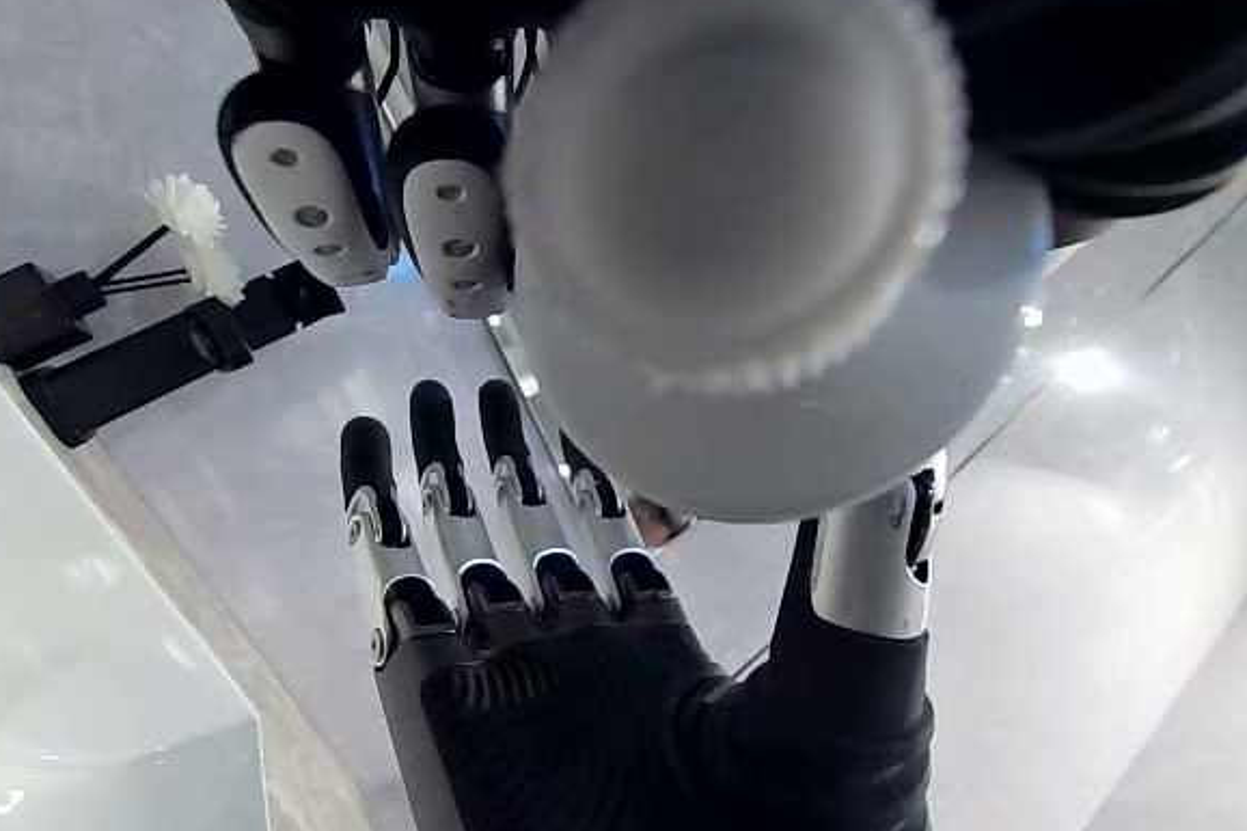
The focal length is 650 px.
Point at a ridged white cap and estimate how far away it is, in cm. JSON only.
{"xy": [738, 150], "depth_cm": 5.6}
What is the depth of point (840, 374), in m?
0.069
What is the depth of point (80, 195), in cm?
42.9
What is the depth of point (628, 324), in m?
0.067
